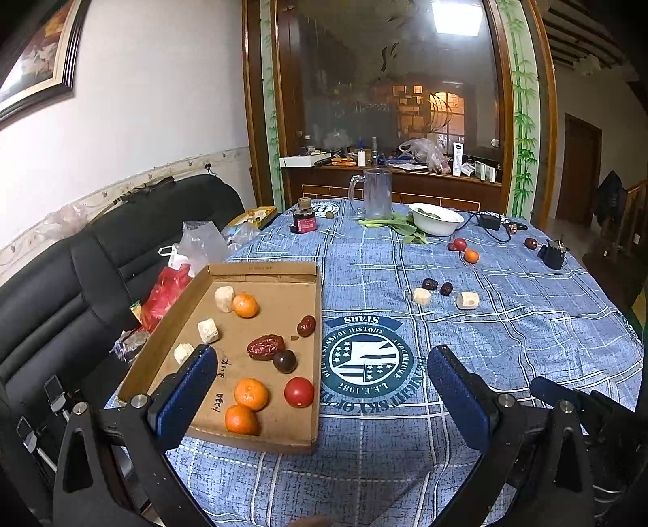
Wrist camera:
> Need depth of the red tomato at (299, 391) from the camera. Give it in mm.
220 mm.
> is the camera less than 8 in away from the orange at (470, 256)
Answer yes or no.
No.
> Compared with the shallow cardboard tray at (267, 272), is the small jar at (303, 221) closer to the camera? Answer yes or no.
No.
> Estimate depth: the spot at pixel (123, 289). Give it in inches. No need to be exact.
31 in.
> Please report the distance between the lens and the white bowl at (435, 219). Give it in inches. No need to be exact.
21 in.
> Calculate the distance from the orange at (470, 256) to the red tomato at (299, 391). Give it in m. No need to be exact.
0.44 m.
